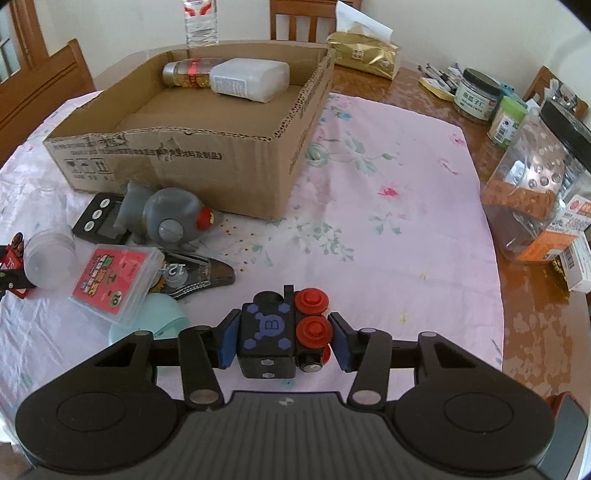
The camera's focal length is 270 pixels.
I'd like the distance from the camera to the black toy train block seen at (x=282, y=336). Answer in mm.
Roughly 121 mm.
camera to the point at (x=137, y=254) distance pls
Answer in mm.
Roughly 158 mm.
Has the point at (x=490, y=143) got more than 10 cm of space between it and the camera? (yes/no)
Yes.
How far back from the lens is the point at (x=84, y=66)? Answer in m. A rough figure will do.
Roughly 0.45 m.
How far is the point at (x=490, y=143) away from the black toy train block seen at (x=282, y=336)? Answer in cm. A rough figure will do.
Roughly 41 cm.
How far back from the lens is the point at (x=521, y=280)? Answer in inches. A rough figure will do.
Roughly 8 in.
